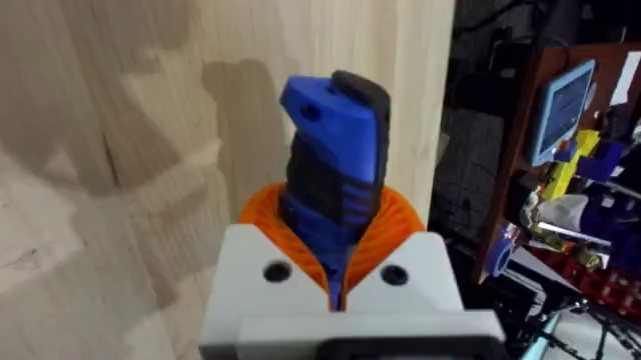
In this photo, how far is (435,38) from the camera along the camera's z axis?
344 mm

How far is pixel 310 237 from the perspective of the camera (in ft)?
0.538

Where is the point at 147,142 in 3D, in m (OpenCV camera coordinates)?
(-0.094, -0.017, 0.193)

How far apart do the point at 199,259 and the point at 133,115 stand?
106 millimetres

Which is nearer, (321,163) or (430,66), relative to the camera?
(321,163)

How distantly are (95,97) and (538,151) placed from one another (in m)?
1.058

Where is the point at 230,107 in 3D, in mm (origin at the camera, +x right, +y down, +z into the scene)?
(-56, -41, 220)

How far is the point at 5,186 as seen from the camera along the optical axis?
15.8 centimetres

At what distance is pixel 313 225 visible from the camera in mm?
163

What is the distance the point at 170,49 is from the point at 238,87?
0.146 ft

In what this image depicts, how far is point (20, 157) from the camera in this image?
0.519 ft

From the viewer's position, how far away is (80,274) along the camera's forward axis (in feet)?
0.634

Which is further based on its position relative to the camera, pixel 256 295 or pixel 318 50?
pixel 318 50

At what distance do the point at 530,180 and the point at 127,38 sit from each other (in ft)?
3.507

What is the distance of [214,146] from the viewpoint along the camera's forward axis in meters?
0.222

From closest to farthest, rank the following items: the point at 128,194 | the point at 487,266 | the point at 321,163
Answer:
the point at 321,163
the point at 128,194
the point at 487,266

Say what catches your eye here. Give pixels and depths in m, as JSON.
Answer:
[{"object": "blue screwdriver", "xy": [335, 171], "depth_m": 0.150}]

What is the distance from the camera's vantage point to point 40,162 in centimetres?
16.4
